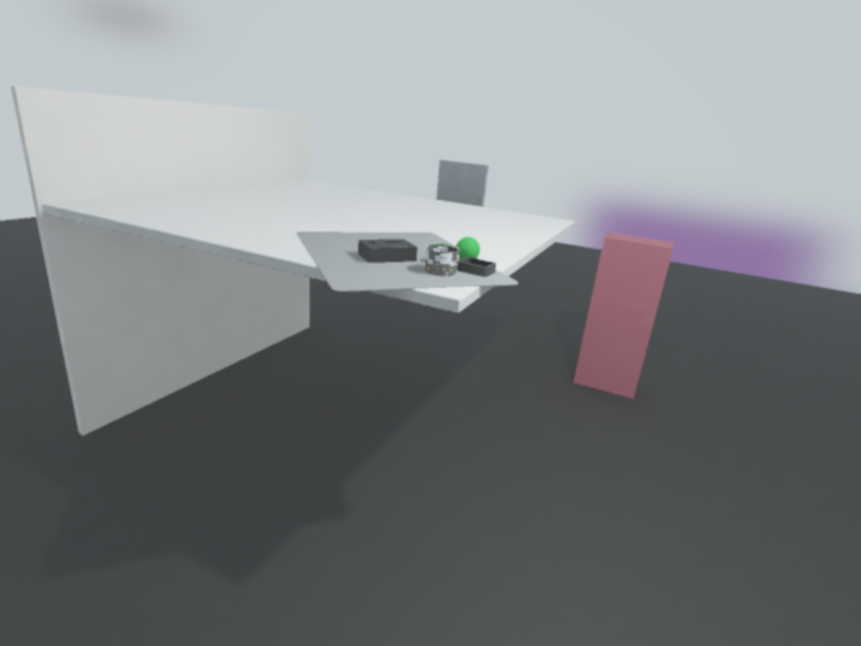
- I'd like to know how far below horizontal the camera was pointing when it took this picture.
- 21 deg
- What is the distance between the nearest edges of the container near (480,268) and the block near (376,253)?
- 0.102 metres
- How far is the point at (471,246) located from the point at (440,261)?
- 0.138 metres
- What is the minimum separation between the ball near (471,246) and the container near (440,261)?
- 0.061 metres
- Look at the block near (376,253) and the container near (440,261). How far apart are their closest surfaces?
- 0.055 metres
